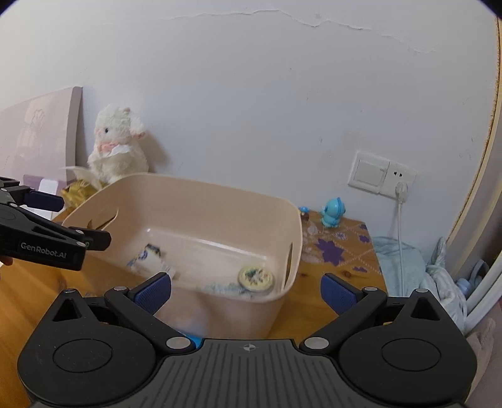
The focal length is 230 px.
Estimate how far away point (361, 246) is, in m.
0.474
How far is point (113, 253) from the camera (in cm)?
34.4
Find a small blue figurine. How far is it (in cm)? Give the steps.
Location: (333, 210)
Edges: (325, 226), (339, 197)
Size in pixels = √((339 − 325)² + (226 − 197)²) = 32 px
True size ≈ 7.3 cm
Depth = focal length × true size / size in pixels = 230 × 7.3 / 32 = 52.5 cm
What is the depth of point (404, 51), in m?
0.327
